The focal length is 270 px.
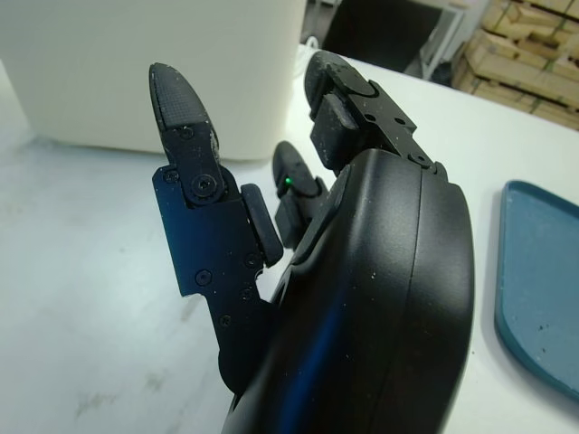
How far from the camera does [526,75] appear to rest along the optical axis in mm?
1720

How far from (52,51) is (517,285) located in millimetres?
395

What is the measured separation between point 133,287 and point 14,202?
0.410ft

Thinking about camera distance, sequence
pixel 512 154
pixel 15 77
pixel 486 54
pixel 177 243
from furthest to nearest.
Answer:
pixel 486 54 → pixel 512 154 → pixel 15 77 → pixel 177 243

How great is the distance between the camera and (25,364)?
0.139m

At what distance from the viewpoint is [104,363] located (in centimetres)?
14.6

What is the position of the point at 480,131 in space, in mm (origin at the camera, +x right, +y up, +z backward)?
(300, 123, -408)

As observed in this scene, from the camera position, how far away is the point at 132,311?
16.6cm

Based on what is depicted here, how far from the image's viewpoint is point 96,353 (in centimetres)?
14.9

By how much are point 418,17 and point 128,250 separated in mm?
1108

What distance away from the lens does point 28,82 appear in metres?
0.208

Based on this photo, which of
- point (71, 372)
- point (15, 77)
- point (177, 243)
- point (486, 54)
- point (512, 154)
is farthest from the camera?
point (486, 54)

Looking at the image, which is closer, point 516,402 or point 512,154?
point 516,402

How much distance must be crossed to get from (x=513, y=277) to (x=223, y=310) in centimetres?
25.4

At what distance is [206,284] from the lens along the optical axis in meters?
0.070

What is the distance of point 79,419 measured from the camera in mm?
128

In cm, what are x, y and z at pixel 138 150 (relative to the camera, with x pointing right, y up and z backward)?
(-13.2, 5.8, -25.1)

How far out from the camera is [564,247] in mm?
254

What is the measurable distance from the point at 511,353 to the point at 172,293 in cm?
22.9

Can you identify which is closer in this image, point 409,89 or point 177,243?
point 177,243

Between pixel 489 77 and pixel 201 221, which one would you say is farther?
pixel 489 77

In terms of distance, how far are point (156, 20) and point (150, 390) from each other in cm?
22.4

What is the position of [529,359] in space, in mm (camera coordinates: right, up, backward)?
(157, -93, -168)
